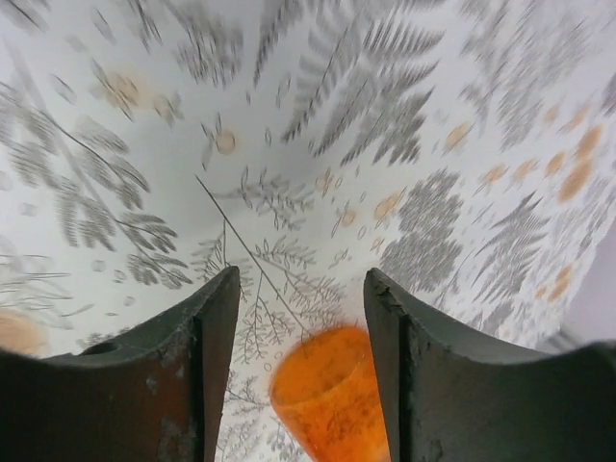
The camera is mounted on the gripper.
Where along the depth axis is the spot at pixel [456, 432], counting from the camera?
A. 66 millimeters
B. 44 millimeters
A
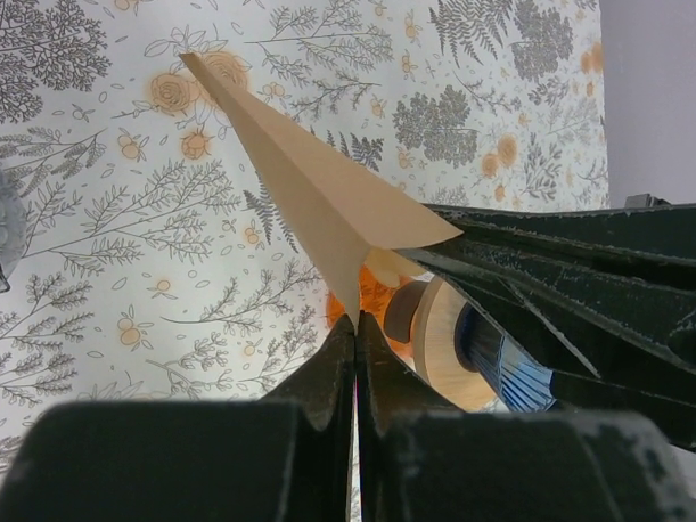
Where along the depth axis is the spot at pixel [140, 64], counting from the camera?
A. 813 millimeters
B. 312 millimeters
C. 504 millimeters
B
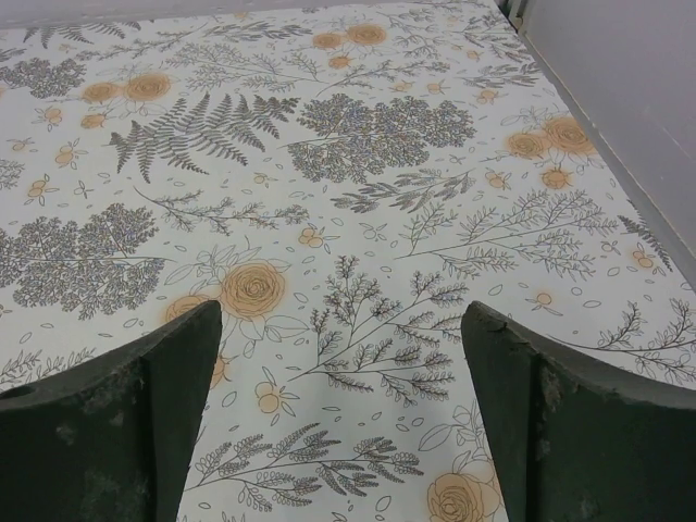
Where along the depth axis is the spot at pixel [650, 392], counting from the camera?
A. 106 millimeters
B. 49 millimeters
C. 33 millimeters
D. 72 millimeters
D
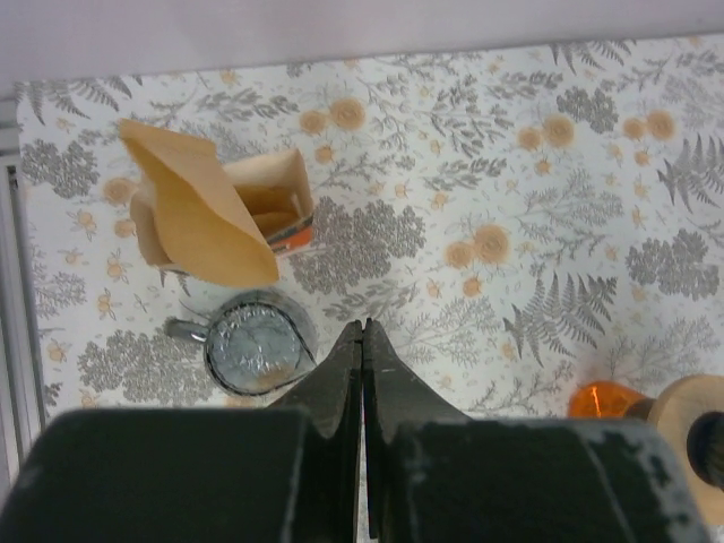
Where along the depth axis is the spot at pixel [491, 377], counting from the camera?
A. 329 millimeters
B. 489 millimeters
B
